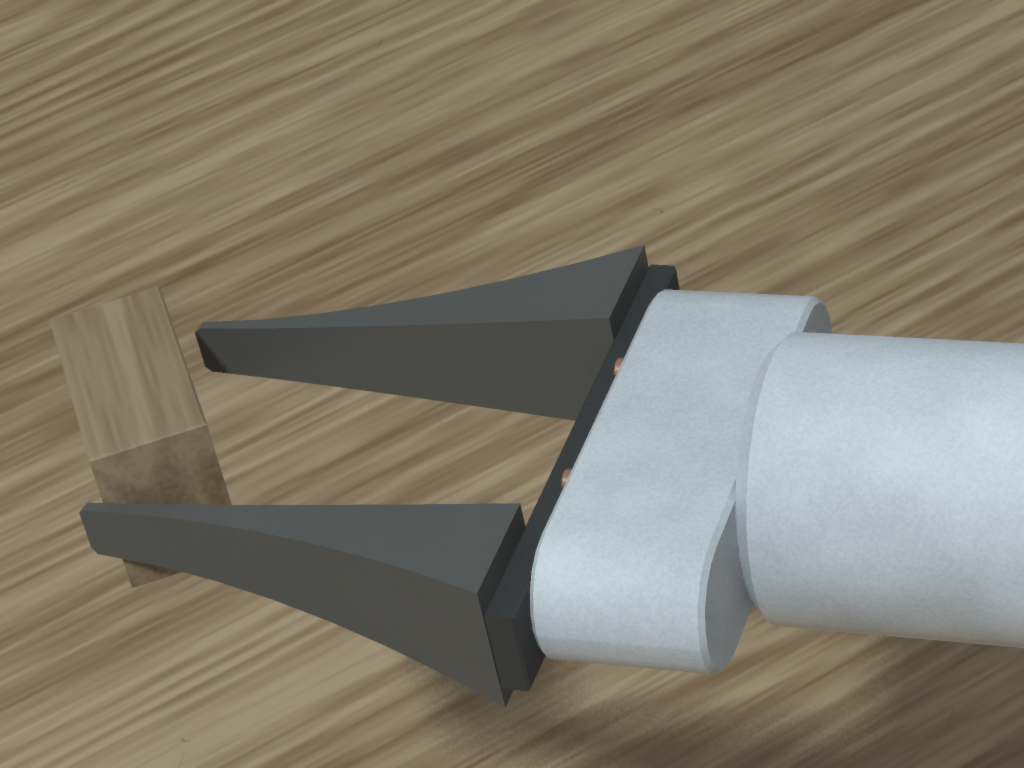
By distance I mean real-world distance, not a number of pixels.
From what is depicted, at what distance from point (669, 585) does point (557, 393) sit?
8.7cm

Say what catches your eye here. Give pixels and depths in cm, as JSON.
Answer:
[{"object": "block", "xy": [138, 409], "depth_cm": 59.3}]

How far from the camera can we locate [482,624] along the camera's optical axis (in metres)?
0.539

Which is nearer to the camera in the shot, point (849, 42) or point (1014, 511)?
point (1014, 511)

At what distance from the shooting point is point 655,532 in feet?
1.770

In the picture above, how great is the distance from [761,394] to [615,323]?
6.0 cm

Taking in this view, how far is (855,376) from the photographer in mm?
542

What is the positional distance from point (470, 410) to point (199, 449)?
0.303 m

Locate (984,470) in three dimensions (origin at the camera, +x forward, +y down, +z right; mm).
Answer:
(525, 15, 83)

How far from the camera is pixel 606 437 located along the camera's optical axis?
564mm

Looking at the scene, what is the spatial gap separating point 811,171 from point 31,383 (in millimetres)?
252

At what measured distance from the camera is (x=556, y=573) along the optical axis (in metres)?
0.540

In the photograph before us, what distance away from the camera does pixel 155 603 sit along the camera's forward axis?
2.772ft

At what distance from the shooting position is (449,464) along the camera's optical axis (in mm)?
874

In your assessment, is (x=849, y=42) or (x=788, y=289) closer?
(x=788, y=289)

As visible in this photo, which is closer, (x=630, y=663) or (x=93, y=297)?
(x=630, y=663)

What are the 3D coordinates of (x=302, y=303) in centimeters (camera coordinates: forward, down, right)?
(91.2, -2.5, -6.4)

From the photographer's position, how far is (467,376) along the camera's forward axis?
24.23 inches
